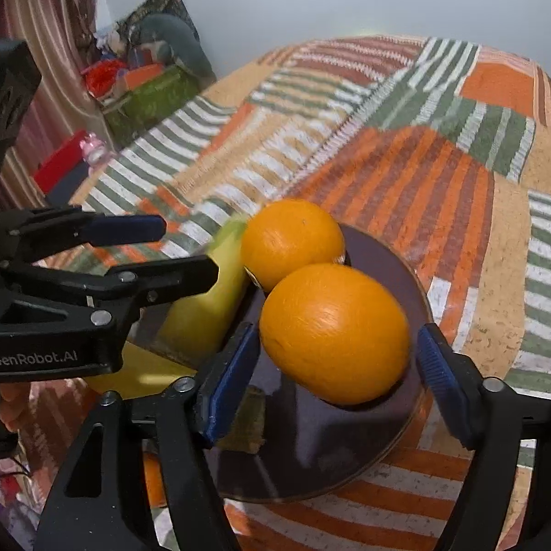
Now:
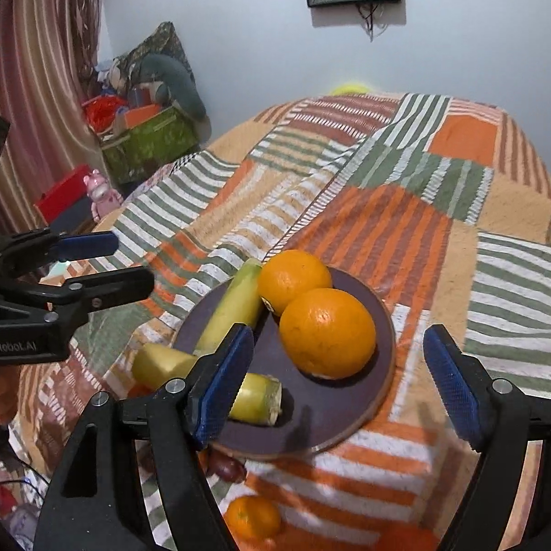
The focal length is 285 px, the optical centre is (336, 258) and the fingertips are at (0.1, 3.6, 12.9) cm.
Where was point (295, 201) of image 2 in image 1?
[300, 143]
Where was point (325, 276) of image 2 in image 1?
[333, 238]
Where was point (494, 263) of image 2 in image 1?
out of view
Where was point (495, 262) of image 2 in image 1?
out of view
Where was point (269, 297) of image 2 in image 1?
[253, 268]
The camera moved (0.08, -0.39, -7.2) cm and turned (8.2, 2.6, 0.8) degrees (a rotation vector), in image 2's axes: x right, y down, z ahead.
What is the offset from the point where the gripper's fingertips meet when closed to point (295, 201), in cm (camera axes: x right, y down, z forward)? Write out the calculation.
In image 1: (300, 143)
Lens distortion: too large to triangulate
Estimated depth ≈ 35.8 cm
Right of the camera ≈ -5.3 cm
Down from the camera ≈ -7.4 cm
From the fingertips = (right, down, depth) - fingertips = (-5.3, -7.4, 35.8) - (0.1, 3.6, 12.9) = (-5.4, -11.0, 22.9) cm
If I closed now, would that point be between the fingertips? no
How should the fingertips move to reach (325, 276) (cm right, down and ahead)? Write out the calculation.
In image 1: (333, 238)
Lens distortion: small
Corrected for the turn = (333, 238) rotated by (-8.2, -2.6, -0.8) degrees = (320, 279)
Disparity in x = 320 - 325 = -5 px, too small to triangulate
Estimated depth ≈ 23.7 cm
Right of the camera = (x - centre x) * depth / focal length = (325 - 336) * 23.7 / 285 = -0.9 cm
Down from the camera = (y - centre y) * depth / focal length = (276 - 258) * 23.7 / 285 = 1.5 cm
From the fingertips = (right, down, depth) - fingertips = (-0.9, 1.5, 23.7) - (0.1, 3.6, 12.9) = (-1.0, -2.1, 10.8) cm
If I closed now, would that point be between the fingertips? no
